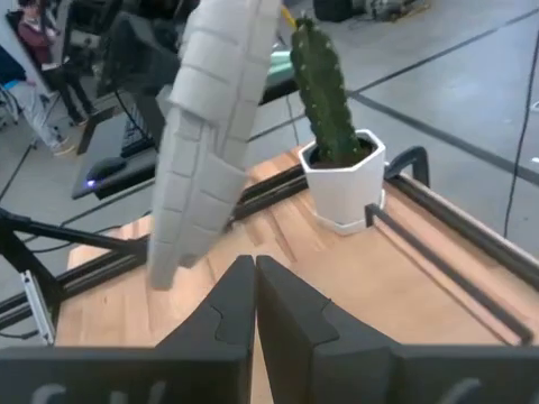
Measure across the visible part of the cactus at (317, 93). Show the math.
Actual size ≈ 6.4 cm
Edges: (301, 99), (343, 86)
Size in pixels = √((343 − 301)² + (99 − 86)²) = 44 px
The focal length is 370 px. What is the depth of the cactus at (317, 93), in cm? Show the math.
Depth = focal length × actual size ÷ size in pixels = 370 × 6.4 ÷ 44 = 53.8 cm
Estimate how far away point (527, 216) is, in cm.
158.7
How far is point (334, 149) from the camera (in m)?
0.600
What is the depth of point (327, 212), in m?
0.652
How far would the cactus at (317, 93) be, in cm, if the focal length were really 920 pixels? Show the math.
Depth = focal length × actual size ÷ size in pixels = 920 × 6.4 ÷ 44 = 133.8 cm
